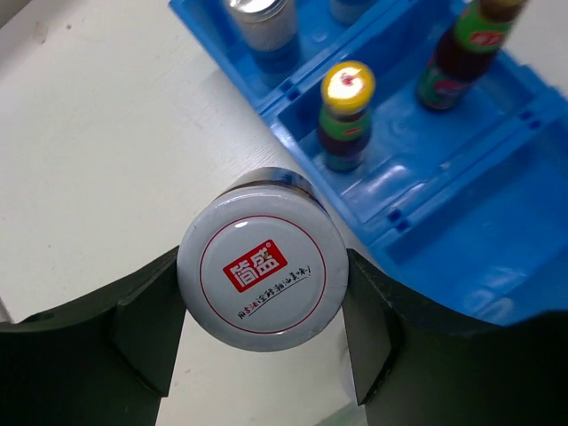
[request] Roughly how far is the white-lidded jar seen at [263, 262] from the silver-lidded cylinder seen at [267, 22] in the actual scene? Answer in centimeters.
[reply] 25.6
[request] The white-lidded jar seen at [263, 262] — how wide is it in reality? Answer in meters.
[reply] 0.060
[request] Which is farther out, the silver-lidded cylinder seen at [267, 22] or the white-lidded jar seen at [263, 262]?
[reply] silver-lidded cylinder
